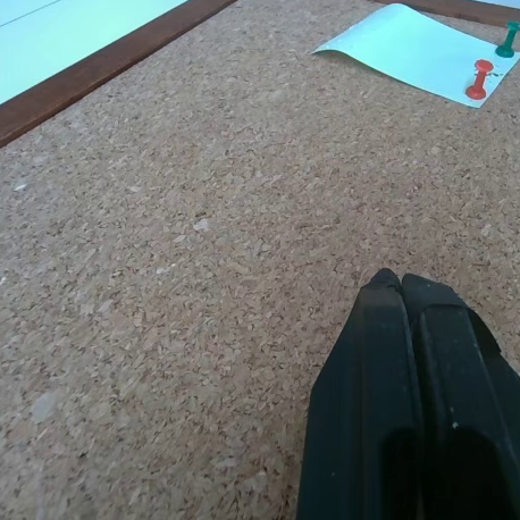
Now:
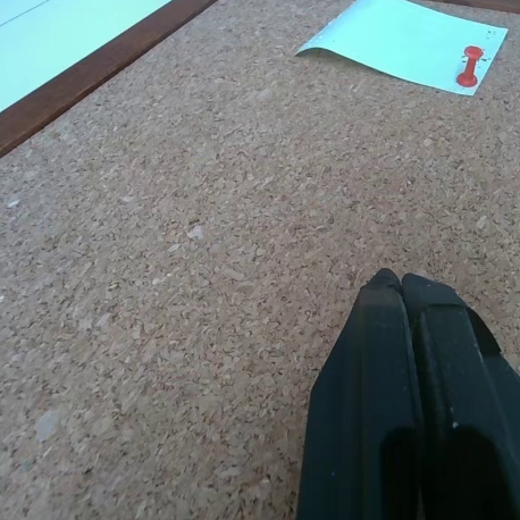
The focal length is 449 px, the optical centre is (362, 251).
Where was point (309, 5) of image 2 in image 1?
[323, 12]
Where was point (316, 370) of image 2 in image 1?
[317, 366]
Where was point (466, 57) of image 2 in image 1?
[476, 70]
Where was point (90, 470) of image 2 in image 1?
[84, 454]
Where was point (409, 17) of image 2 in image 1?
[421, 30]
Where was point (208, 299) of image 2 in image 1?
[211, 290]
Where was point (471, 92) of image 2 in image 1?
[479, 104]
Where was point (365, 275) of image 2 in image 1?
[369, 275]
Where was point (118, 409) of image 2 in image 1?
[116, 395]
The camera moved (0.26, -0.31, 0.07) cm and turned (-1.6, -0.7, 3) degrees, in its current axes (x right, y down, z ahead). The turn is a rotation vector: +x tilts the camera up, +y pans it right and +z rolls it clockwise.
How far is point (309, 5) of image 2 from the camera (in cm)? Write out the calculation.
Match in image 1: (323, 12)
Lens distortion: small
Without the rotation = (323, 12) rotated by (1.6, 0.7, -3) degrees = (315, -2)
Parallax in y = -2 - 5 = -7 px, too small to triangulate
Depth ≈ 20.5 cm
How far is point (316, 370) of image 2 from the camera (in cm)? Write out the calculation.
Match in image 1: (317, 366)
Lens distortion: small
Without the rotation = (317, 366) rotated by (1.6, 0.7, -3) degrees = (329, 355)
Parallax in y = 355 - 370 = -15 px
Pixels from centre = 355 - 251 = 104 px
Depth = (focal length × move down - pixels from centre × move ahead) / parallax = (449 × (-0.31) - 104 × 0.07) / (-15) = (-139.19 - 7.28) / (-15) = -146.47 / (-15) = 9.8 cm
